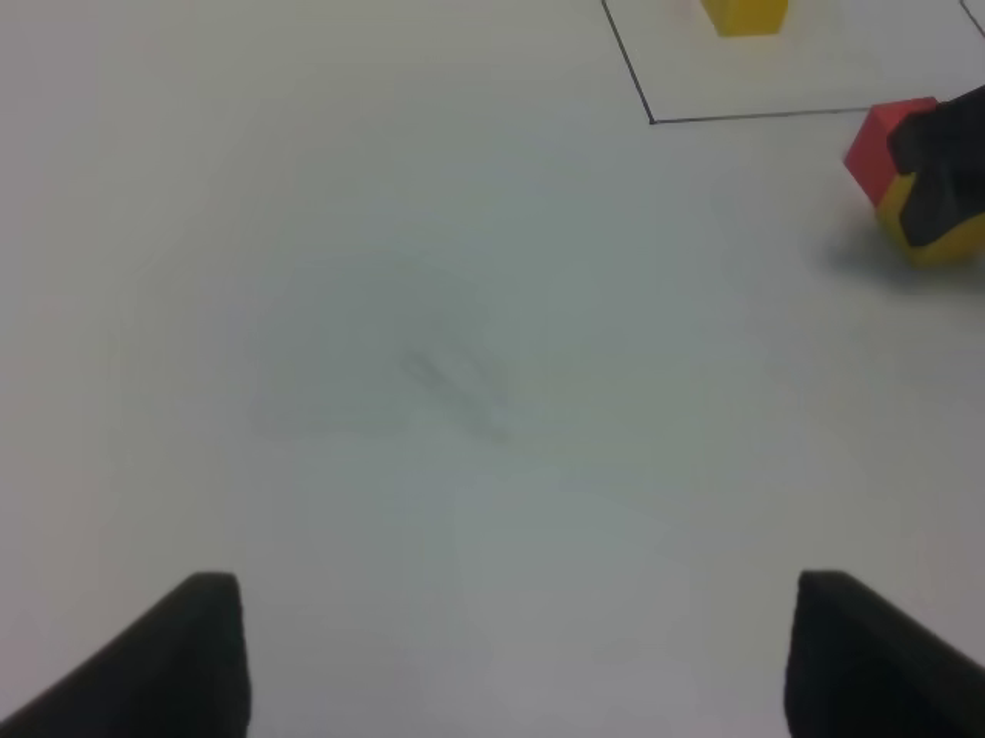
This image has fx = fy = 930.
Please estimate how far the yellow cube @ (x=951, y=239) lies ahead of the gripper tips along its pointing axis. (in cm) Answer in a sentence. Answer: Projected onto the approach axis, the distance from the fingertips to the yellow cube @ (x=951, y=239) comes to 31.2 cm.
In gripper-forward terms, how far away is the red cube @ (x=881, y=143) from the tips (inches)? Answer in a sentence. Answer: In the gripper's forward direction, the gap from the tips to the red cube @ (x=881, y=143) measures 13.6 in.
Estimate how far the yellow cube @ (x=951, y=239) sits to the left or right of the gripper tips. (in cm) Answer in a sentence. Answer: The lateral shift required before the jaws line up with the yellow cube @ (x=951, y=239) is 20.2 cm right.
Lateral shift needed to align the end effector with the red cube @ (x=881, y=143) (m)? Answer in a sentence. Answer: Lining my fingers up with the red cube @ (x=881, y=143) takes a sideways move of 0.176 m right.
